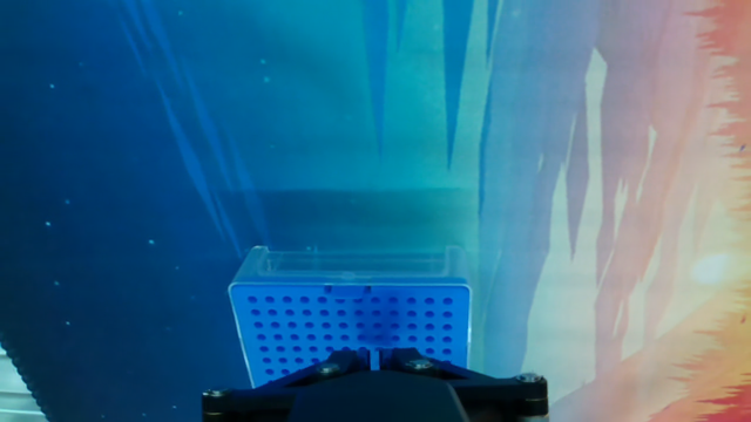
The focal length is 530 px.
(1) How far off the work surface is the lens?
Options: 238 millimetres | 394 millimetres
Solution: 238 millimetres
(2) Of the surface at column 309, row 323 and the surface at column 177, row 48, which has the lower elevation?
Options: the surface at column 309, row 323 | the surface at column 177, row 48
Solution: the surface at column 177, row 48
